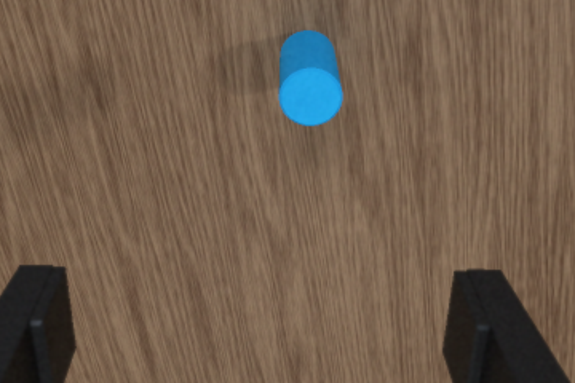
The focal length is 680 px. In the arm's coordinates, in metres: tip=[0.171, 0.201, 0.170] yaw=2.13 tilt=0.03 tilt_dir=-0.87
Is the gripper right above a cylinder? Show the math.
Cylinder: pixel (309, 78)
Where the gripper would land: (274, 25)
Offset right in the picture ≈ 0.013 m
Offset up in the picture ≈ -0.006 m
Picture right, in the arm's axes = (cos(yaw), sin(yaw)) = (cos(2.13), sin(2.13)) = (-0.531, 0.848)
Picture up, in the arm's axes = (-sin(yaw), cos(yaw)) = (-0.848, -0.531)
Move = offset right * picture right + offset up * picture up = 0.013 * (-0.531, 0.848) + (-0.006) * (-0.848, -0.531) = (-0.002, 0.014) m
Goal = tip + move = (0.171, 0.201) + (-0.002, 0.014) = (0.169, 0.215) m
Distance to move = sqrt((-0.002)^2 + 0.014^2) = 0.014 m
Lined up (within 0.02 m)? 0.014 < 0.02, so yes
